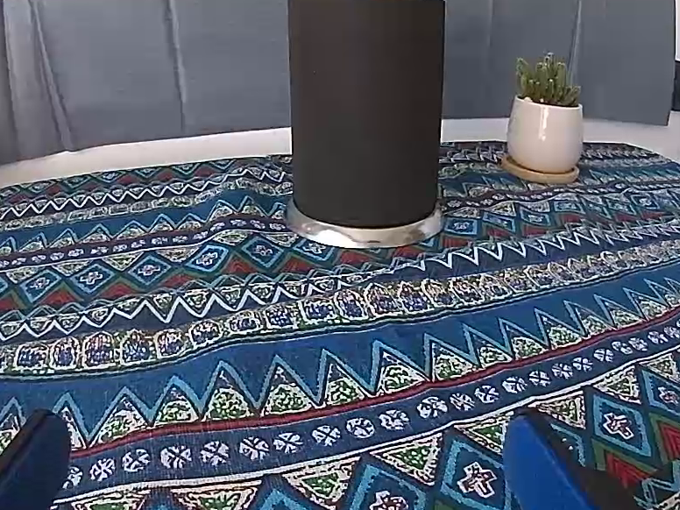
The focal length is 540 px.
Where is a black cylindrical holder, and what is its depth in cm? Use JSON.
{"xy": [365, 54], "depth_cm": 30.6}
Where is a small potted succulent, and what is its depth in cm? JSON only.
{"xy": [546, 117], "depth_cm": 45.1}
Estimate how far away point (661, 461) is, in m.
0.166
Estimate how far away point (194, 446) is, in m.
0.196
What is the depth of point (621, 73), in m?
0.681
